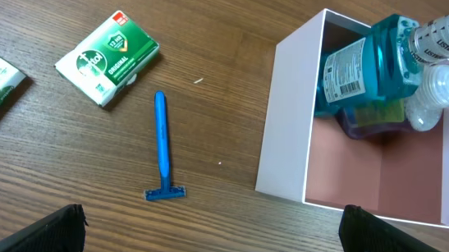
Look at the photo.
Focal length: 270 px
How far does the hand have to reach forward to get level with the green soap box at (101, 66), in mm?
It's 182 mm.
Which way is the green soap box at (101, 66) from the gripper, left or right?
My answer: left.
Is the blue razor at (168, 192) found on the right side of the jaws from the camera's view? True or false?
false
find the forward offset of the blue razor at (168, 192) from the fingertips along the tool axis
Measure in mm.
Around 146 mm to go.
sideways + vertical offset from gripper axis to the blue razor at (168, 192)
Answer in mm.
It's 46 mm left and 114 mm down in the gripper's frame.
